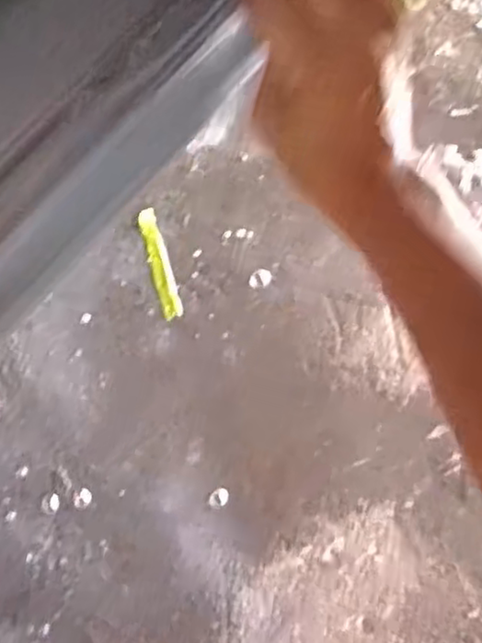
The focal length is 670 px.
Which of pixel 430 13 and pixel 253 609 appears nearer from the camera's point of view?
pixel 253 609

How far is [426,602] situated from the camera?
23.83 inches

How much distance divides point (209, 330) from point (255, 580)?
0.721 ft

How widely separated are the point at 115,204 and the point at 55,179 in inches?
1.70

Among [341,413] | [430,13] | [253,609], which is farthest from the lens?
[430,13]

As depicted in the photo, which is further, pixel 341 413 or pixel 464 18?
pixel 464 18

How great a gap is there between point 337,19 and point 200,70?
0.234 ft

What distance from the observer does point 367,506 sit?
62.3 cm

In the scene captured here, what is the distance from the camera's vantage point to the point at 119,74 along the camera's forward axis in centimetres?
30.5

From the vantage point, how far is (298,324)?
26.30 inches

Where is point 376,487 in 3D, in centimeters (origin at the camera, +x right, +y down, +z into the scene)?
(11.5, 14.3, 63.0)

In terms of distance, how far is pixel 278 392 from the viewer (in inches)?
25.26

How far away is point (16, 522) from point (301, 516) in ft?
0.803

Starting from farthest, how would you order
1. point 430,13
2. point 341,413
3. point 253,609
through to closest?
1. point 430,13
2. point 341,413
3. point 253,609

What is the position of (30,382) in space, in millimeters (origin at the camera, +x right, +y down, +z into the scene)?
(-195, 54, 606)

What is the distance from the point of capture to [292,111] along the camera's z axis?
0.328 meters

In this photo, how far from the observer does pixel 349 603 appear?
595 mm

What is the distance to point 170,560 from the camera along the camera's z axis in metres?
0.578

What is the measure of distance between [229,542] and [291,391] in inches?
5.67

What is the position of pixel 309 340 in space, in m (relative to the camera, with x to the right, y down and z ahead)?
(0.062, 0.016, 0.665)

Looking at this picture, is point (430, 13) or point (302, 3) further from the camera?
point (430, 13)

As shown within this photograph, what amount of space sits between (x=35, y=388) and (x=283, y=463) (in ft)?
0.767

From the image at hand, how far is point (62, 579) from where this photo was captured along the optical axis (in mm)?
560
